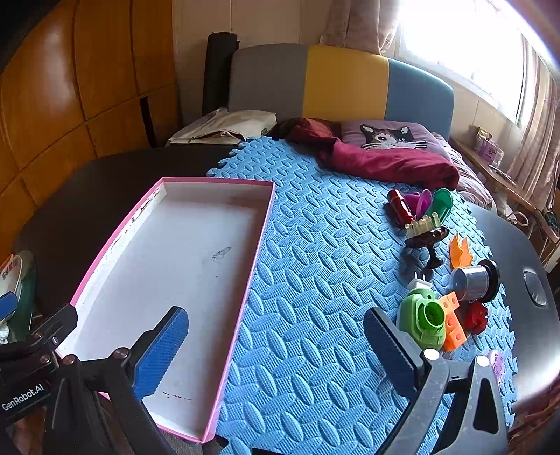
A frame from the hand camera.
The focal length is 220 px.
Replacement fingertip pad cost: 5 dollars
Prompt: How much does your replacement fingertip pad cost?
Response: The replacement fingertip pad costs 5 dollars.

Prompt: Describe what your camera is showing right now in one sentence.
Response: A white tray with a pink rim sits on a textured blue surface next to a scattering of small colourful objects, with cushions and a window in the background and black and blue gripper parts in the foreground.

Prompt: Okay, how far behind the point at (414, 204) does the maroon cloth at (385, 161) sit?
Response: 8.5 centimeters

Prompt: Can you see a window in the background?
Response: Yes, there is a bright window at the back on the right.

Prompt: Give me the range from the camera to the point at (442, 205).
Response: 25.7 centimeters

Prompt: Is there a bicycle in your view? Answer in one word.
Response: No

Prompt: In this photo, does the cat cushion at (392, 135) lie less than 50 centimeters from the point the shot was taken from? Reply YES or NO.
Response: NO

